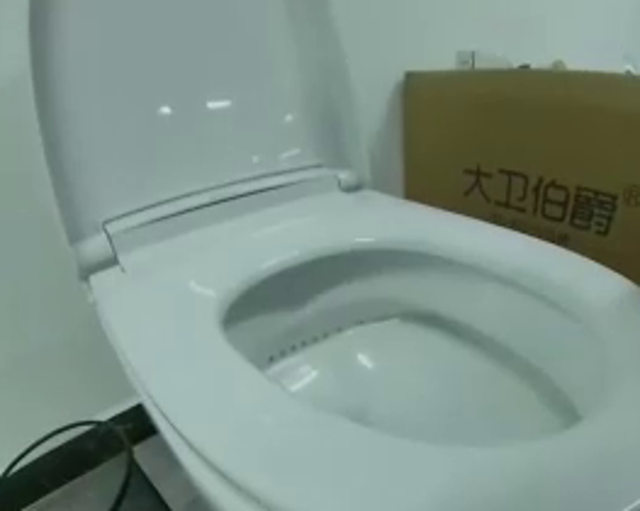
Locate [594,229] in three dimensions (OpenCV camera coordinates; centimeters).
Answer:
(46.4, -7.3, 53.7)

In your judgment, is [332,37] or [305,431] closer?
[305,431]

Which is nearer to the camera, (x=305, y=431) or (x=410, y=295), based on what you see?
(x=305, y=431)

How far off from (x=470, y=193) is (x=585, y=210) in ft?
0.890

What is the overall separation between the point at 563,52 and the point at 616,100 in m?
0.965

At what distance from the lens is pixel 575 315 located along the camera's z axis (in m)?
0.182

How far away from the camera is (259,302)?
1.252 ft

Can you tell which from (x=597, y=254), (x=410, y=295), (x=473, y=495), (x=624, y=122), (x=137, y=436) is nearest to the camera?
(x=473, y=495)

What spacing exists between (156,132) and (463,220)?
381mm

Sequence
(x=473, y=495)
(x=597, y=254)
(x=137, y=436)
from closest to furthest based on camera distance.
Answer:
(x=473, y=495) < (x=597, y=254) < (x=137, y=436)

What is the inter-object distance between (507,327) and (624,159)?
430 mm

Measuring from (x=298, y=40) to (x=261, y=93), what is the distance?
0.330 ft

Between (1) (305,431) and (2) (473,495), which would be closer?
(2) (473,495)

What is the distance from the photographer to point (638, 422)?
0.324ft

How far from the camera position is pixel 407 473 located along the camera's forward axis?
10.8 cm

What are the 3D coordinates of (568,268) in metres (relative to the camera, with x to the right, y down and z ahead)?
(0.215, 0.001, 0.280)

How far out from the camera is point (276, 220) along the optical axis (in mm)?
475

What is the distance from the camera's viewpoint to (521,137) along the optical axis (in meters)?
0.646

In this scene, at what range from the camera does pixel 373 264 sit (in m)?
0.411

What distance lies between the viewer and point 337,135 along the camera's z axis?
57.1cm

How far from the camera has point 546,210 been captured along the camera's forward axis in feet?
2.044

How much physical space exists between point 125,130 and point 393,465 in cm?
48.2

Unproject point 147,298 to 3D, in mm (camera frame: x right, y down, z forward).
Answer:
(-152, 31, 328)
